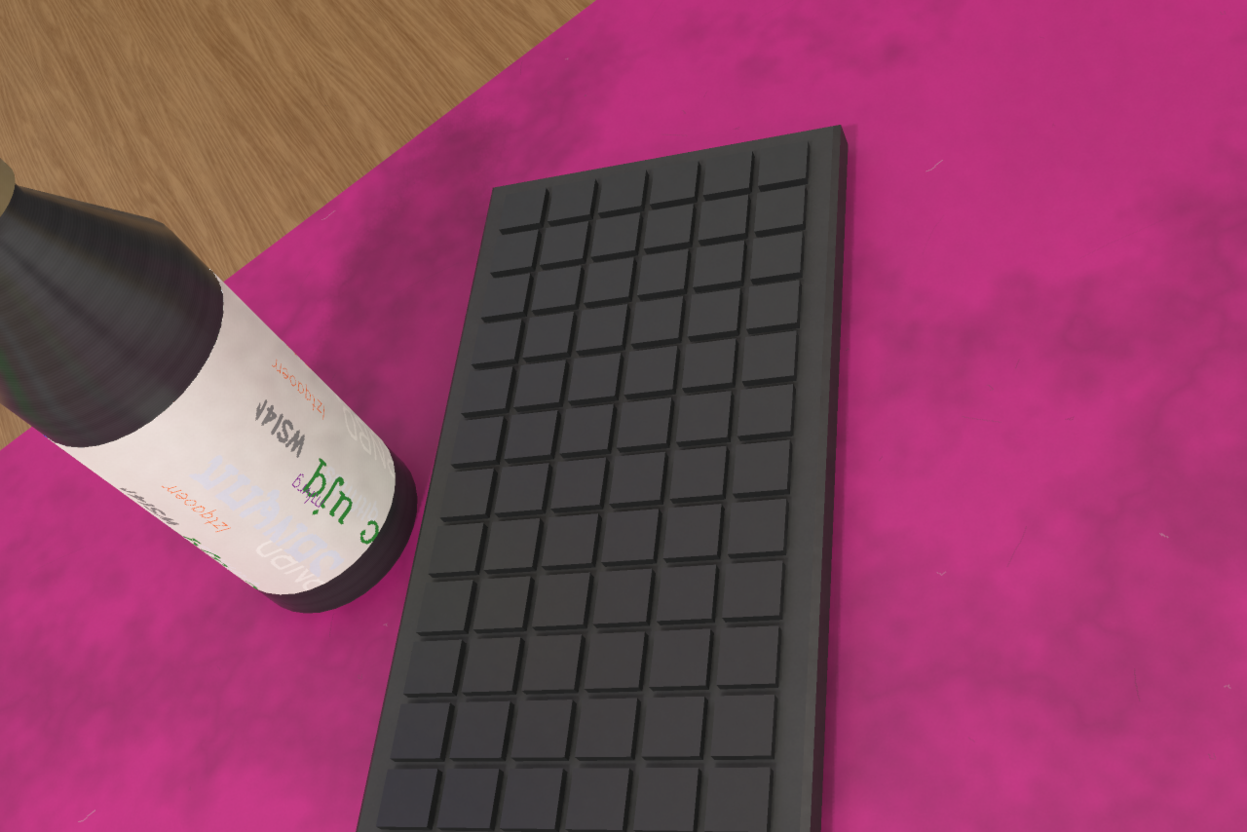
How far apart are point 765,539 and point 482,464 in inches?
3.98

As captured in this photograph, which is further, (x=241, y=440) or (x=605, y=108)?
(x=605, y=108)

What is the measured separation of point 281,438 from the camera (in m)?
0.39

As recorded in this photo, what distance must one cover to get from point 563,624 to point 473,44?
1.84 m

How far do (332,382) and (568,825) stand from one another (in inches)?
8.15

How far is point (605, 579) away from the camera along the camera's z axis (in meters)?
0.39

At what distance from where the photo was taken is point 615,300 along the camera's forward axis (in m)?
0.44

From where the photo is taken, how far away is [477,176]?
526 millimetres

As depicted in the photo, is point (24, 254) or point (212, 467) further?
point (212, 467)

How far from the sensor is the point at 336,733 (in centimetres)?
41.5

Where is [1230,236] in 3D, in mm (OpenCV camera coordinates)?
(174, -51, 391)

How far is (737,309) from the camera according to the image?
42.2cm

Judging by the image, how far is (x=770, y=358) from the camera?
1.336 feet

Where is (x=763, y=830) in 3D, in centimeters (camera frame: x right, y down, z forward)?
(3.4, 10.1, 33.3)

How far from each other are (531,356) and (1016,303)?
15.2cm

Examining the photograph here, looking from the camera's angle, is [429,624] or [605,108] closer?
[429,624]

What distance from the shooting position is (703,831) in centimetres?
34.2
